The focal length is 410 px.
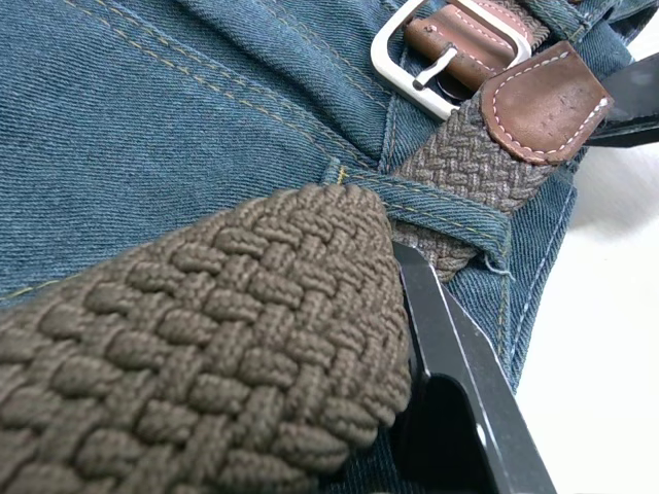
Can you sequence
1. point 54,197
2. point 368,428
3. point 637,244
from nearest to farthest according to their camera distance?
point 368,428 → point 54,197 → point 637,244

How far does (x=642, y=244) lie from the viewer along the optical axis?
0.503 ft

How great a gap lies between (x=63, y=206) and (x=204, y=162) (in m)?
0.031

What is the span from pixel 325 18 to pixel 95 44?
64 mm

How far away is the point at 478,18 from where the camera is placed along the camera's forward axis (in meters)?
0.129

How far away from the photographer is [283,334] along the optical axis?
51mm

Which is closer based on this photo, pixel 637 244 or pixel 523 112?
pixel 523 112

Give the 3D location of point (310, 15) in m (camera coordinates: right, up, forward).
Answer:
(-0.005, 0.068, 0.120)

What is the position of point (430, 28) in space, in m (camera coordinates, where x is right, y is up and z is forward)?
(0.032, 0.068, 0.126)

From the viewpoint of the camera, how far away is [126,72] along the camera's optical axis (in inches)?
3.85

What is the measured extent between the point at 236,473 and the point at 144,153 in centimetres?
7.4

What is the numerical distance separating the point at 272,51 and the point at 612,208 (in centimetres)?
13.8

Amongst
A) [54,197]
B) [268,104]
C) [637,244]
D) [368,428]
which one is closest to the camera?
[368,428]

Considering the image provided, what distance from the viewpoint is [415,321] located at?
0.064 meters

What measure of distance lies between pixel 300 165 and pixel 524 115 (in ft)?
0.203

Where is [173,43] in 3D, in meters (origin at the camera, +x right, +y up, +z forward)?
(-0.040, 0.052, 0.103)

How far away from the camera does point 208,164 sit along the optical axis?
0.317 ft

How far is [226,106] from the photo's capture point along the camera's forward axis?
0.337ft

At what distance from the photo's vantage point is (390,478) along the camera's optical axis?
0.064 meters

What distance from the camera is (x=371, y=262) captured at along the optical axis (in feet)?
0.212

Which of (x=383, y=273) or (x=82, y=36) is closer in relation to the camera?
(x=383, y=273)

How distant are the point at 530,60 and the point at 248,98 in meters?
0.080

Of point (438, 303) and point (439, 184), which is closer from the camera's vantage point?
point (438, 303)
